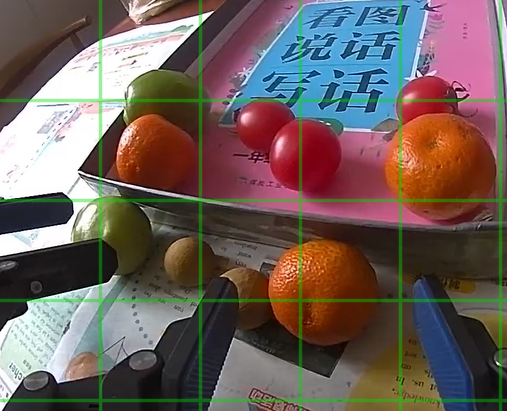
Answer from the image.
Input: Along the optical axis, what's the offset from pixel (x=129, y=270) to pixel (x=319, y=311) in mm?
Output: -68mm
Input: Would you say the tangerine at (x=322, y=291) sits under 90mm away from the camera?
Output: nope
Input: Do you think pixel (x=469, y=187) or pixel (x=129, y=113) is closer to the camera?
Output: pixel (x=469, y=187)
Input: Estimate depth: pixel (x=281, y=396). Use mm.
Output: 135mm
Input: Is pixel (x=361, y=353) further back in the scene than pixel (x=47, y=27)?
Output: nope
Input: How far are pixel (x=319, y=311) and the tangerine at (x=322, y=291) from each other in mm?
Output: 7mm
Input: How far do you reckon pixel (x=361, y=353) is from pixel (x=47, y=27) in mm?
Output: 1224mm
